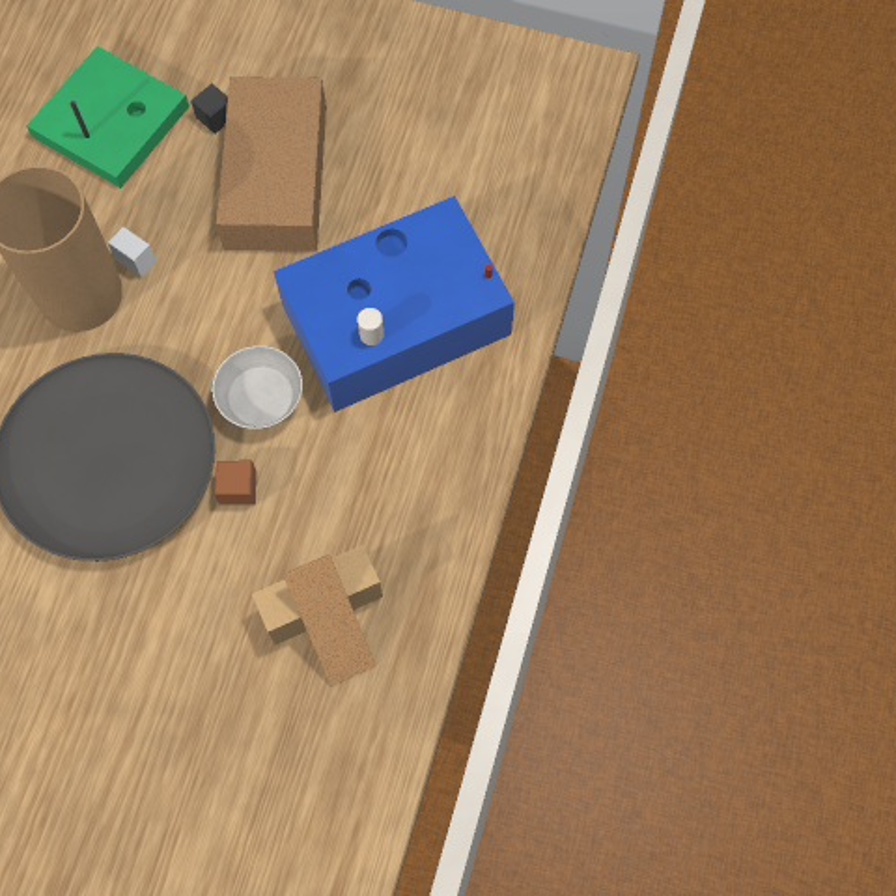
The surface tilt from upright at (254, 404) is 90°.
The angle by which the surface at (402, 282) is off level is 0°.
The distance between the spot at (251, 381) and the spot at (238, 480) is 11.6 centimeters.
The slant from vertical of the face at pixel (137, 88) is 90°.
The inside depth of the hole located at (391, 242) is 1.3 centimeters.
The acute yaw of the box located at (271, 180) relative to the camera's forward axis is 2°.
